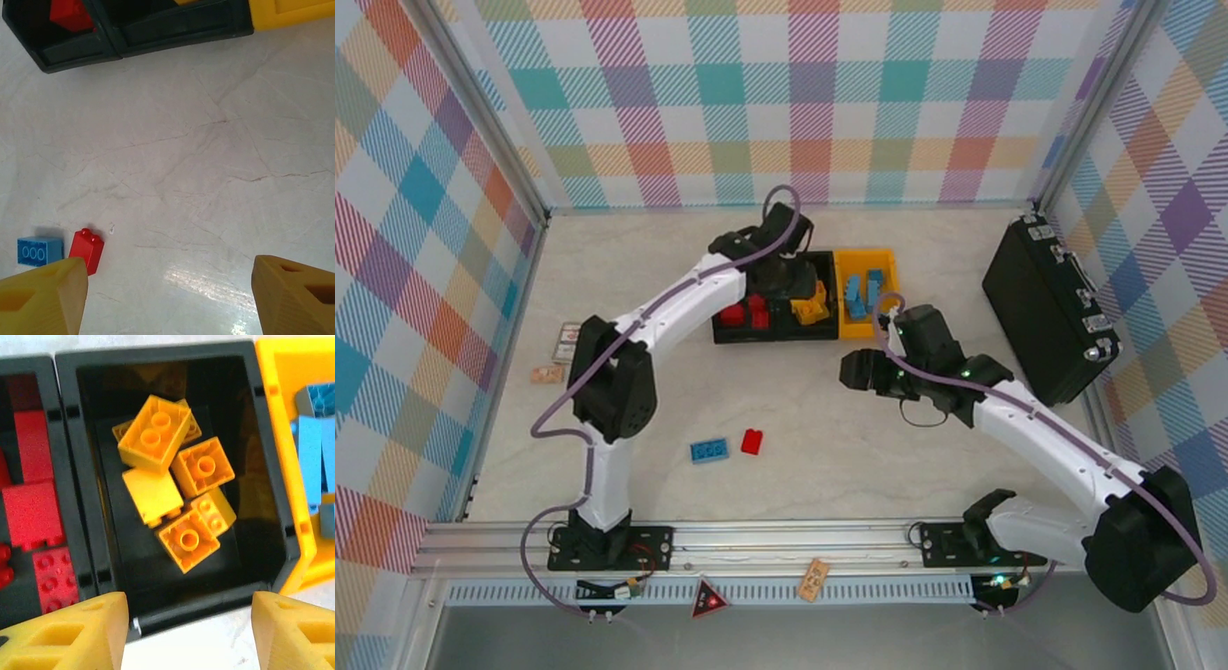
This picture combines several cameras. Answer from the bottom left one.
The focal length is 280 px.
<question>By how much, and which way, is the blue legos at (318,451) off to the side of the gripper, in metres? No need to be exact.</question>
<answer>Right: 0.10 m</answer>
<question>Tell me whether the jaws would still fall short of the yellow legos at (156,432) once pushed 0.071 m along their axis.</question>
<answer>Yep</answer>
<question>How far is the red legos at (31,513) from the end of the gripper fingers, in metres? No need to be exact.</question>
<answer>0.14 m</answer>
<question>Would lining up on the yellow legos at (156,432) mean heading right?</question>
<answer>Nope</answer>
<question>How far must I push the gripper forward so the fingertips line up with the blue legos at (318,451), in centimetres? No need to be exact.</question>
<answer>13 cm</answer>
